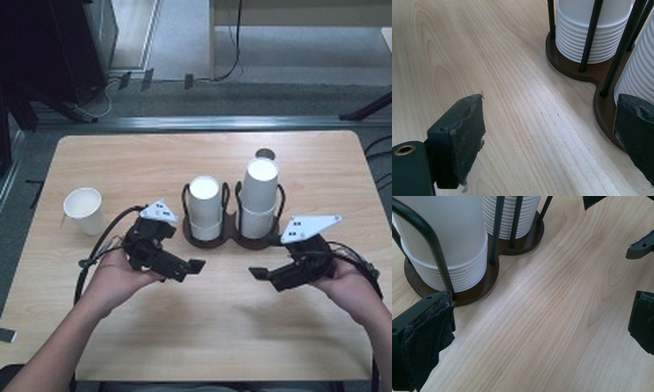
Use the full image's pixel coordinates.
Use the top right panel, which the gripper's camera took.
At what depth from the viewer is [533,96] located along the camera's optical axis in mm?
213

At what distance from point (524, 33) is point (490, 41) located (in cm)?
5.0

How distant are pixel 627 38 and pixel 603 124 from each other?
0.081m

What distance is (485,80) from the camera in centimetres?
23.4

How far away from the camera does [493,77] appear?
0.771ft

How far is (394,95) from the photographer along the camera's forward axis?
9.39 inches

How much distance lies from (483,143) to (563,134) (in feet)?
0.253

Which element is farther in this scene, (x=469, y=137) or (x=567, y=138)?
(x=567, y=138)

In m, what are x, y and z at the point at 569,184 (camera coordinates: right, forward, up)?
(0.039, 0.162, -0.073)

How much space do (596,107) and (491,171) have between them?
116mm

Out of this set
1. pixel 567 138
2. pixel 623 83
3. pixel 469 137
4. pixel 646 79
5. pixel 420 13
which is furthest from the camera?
pixel 420 13

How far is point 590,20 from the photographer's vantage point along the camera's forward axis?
157 millimetres

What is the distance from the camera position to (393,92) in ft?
0.791

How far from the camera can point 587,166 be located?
0.167 m

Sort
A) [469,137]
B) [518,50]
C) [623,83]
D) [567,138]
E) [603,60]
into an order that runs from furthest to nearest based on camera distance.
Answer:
[518,50] > [603,60] > [567,138] > [623,83] > [469,137]

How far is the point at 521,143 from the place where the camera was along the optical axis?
18.6 cm

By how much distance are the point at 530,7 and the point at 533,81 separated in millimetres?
149

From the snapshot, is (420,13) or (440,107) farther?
(420,13)

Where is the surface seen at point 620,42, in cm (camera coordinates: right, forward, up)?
(7.2, 13.7, 4.1)

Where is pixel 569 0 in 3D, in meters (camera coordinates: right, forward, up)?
(0.043, 0.171, 0.089)

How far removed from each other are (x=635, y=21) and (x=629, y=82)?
5.0 cm

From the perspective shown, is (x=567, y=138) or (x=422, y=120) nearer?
(x=567, y=138)

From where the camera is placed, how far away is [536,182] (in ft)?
0.544
